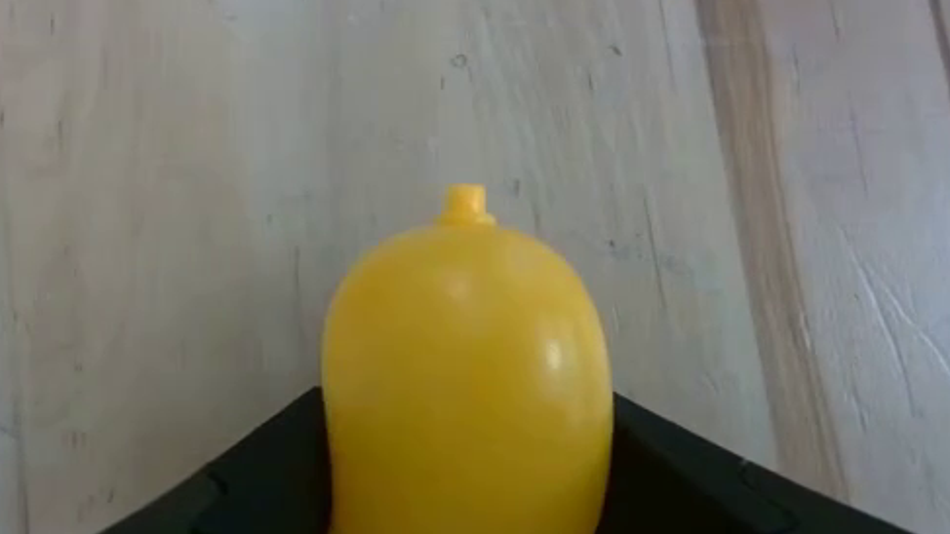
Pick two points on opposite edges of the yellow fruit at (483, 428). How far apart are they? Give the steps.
Physical span ≈ 3.9 cm
Endpoints: (327, 422), (612, 433)
Span in pixels = √((612 − 327)² + (433 − 422)²) = 285 px
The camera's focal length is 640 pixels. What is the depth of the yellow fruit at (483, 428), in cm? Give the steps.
Depth = focal length × physical span ÷ span in pixels = 640 × 3.9 ÷ 285 = 8.8 cm
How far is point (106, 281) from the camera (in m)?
0.113
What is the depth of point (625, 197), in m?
0.114
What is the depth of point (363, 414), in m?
0.085
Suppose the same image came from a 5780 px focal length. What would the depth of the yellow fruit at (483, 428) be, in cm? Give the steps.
Depth = focal length × physical span ÷ span in pixels = 5780 × 3.9 ÷ 285 = 79.1 cm
